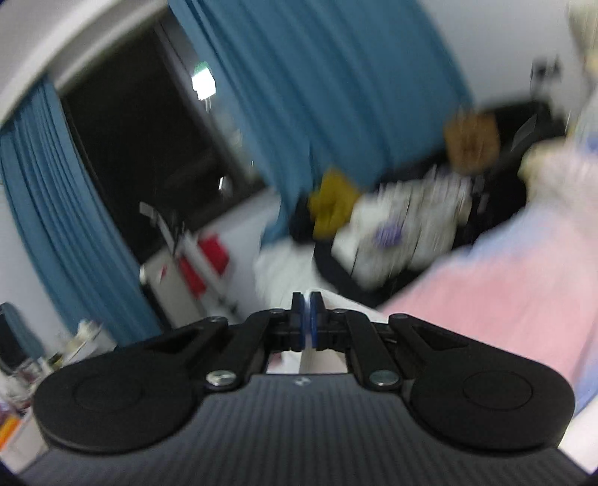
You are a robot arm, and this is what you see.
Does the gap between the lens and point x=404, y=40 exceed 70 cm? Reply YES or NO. YES
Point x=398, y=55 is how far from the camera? 111.0 cm
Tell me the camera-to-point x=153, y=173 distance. 117.2 cm
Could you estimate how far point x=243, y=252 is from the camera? 113.9 cm
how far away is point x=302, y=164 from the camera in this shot 111.4 cm
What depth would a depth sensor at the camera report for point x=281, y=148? 110.7 cm
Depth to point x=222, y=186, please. 122.6 cm
